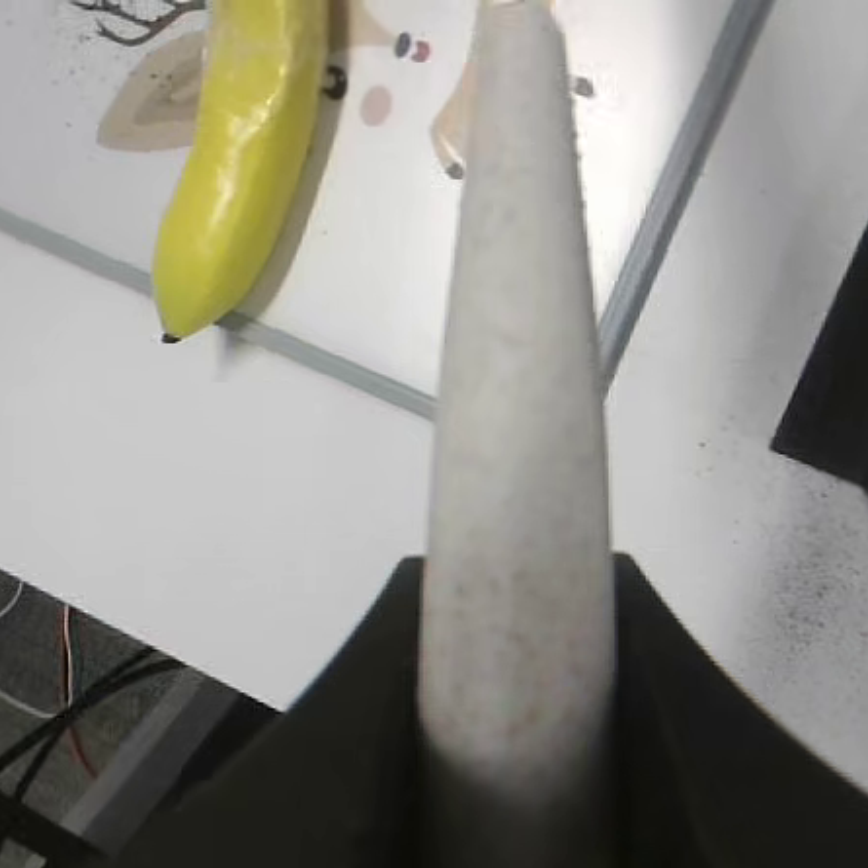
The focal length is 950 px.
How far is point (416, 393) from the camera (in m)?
0.33
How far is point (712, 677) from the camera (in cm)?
8.8
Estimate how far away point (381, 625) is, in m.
0.10
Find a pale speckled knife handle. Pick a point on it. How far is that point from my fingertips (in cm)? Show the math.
Where the fingertips would meet: at (519, 633), depth ≈ 12.1 cm
Pale speckled knife handle: at (517, 632), depth ≈ 8.6 cm
Forward = object depth - fingertip depth = 8.6 - 12.1 = -3.5 cm
Right of the fingertips ≈ 0.0 cm
Down from the fingertips ≈ -0.7 cm
Straight-line distance = √(forward² + right² + down²) = √((-3.5)² + 0.0² + (-0.7)²) = 3.6 cm
